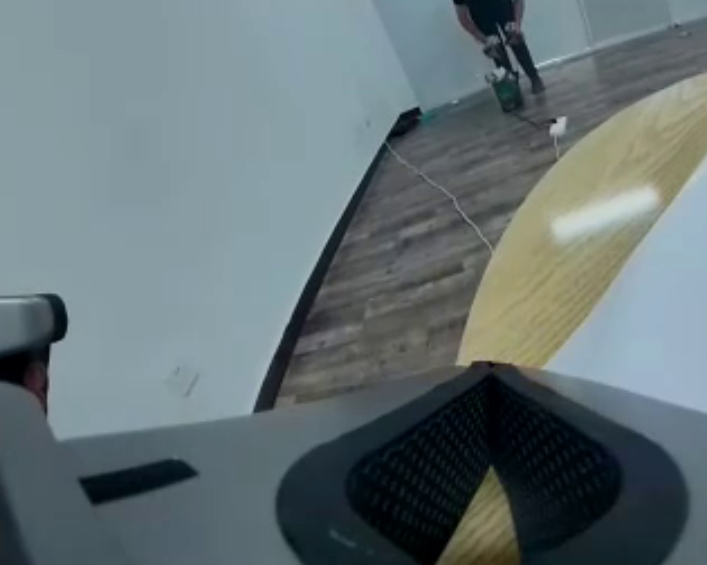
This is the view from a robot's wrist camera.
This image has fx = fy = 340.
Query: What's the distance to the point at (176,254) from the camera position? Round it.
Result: Estimated at 1.34 metres.
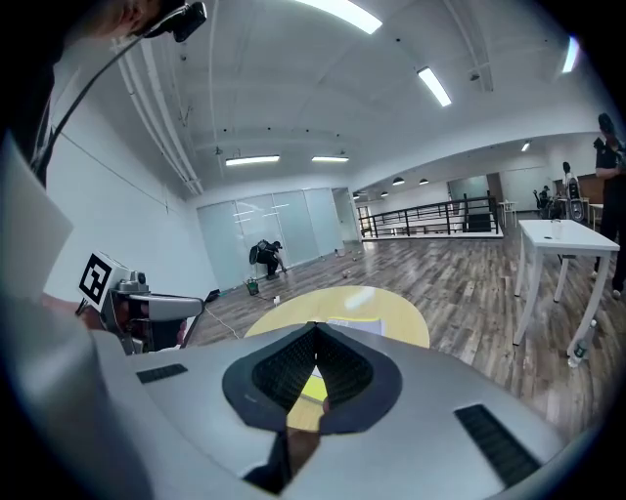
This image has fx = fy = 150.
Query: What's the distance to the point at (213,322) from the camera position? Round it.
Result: Estimated at 2.03 metres.
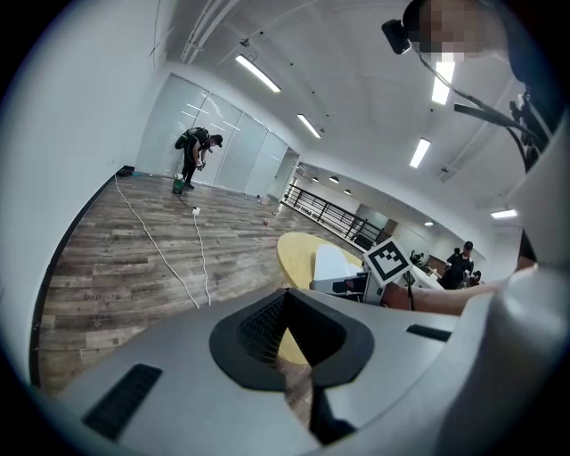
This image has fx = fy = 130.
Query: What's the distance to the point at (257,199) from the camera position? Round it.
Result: Estimated at 4.67 metres.
